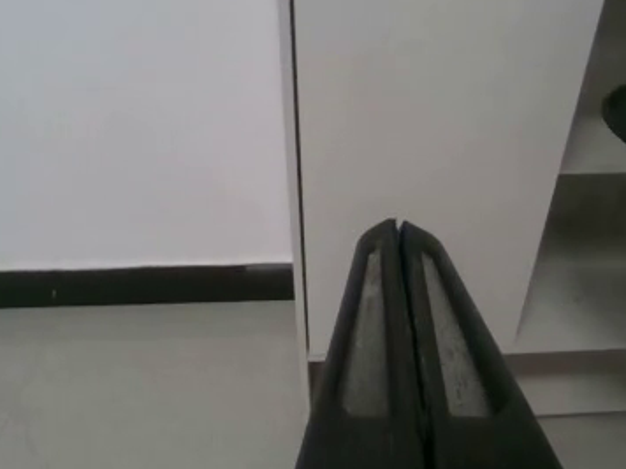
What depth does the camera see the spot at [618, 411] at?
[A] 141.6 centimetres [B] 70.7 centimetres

[B] 70.7 centimetres

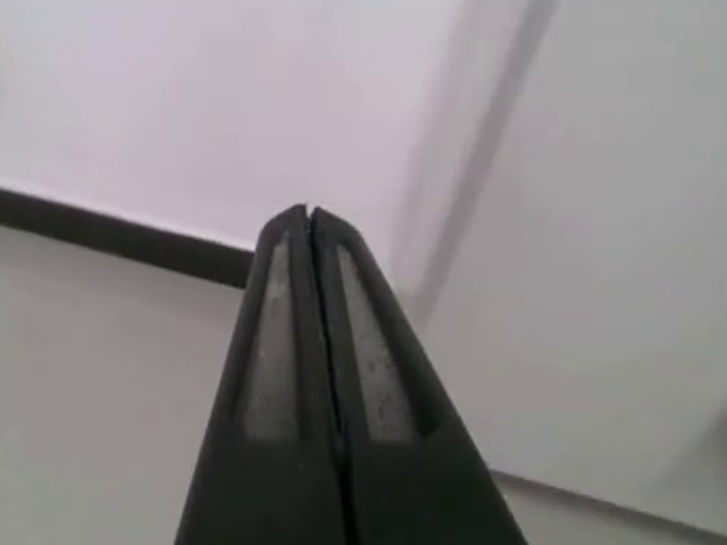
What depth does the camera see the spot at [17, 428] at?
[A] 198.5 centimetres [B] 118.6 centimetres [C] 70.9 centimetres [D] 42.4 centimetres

[C] 70.9 centimetres

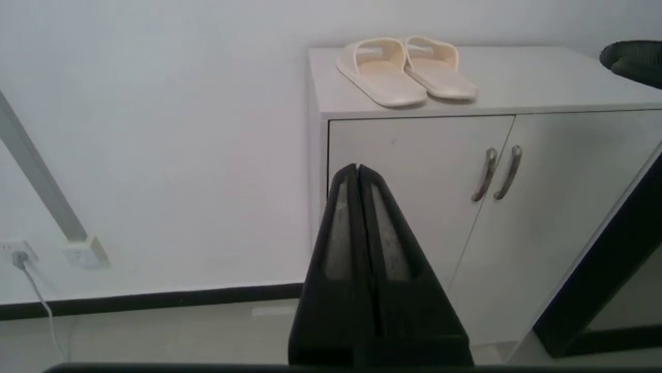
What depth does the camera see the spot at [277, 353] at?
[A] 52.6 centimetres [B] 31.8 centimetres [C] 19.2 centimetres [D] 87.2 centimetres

[D] 87.2 centimetres

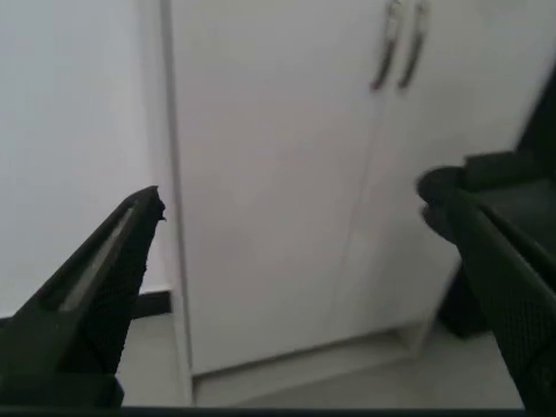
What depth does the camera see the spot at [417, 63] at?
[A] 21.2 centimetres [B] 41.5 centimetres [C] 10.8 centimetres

[B] 41.5 centimetres

